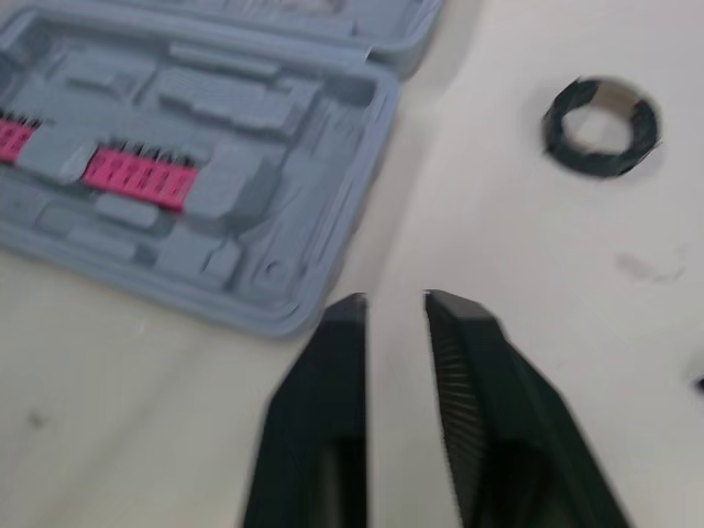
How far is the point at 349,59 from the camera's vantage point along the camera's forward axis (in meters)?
0.188

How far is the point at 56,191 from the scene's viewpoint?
0.176 metres

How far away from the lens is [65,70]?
8.45 inches

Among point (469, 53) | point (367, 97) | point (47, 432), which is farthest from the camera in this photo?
point (469, 53)

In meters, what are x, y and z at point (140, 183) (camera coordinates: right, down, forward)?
(-0.085, -0.032, 0.172)

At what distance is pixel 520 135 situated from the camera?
0.612 ft

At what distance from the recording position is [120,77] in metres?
0.206

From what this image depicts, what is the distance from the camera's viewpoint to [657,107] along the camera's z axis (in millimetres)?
188

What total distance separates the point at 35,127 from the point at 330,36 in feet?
0.460

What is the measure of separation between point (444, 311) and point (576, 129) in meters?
0.147

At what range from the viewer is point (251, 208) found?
0.163 m

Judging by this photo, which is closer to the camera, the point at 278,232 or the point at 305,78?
the point at 278,232

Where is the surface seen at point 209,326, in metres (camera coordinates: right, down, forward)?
(-0.053, 0.023, 0.159)

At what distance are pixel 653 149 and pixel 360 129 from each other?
12.1 cm

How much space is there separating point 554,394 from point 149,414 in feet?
0.432

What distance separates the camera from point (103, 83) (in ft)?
0.678

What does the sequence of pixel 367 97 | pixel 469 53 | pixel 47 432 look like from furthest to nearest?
pixel 469 53 → pixel 367 97 → pixel 47 432

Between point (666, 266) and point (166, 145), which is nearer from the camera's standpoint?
point (666, 266)

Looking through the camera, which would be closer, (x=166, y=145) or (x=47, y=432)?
(x=47, y=432)

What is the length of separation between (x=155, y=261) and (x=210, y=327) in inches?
1.23

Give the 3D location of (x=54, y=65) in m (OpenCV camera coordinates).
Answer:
(-0.153, -0.101, 0.218)

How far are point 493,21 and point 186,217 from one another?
17.7cm

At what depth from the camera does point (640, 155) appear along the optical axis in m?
0.173
